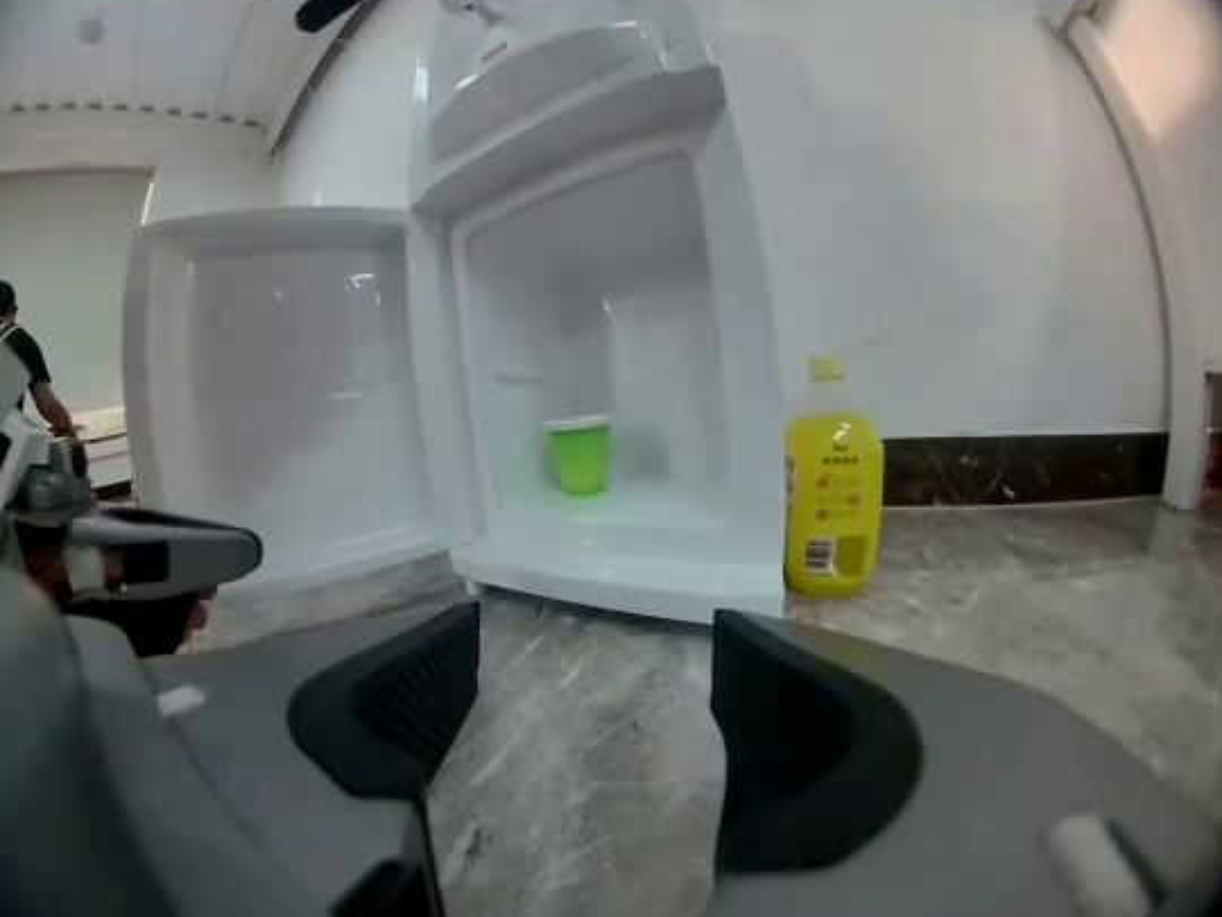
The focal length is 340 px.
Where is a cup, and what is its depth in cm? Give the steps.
Position in the image: (580, 456)
Edges: (551, 456), (609, 456)
Size in pixels = 609 − 551 = 58 px
Actual size ≈ 6.3 cm
Depth = focal length × actual size ÷ size in pixels = 340 × 6.3 ÷ 58 = 36.9 cm
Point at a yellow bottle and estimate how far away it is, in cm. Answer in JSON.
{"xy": [833, 490], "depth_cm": 23.5}
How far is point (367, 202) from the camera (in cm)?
25.5
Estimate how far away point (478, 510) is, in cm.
33.4
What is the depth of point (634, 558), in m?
0.263
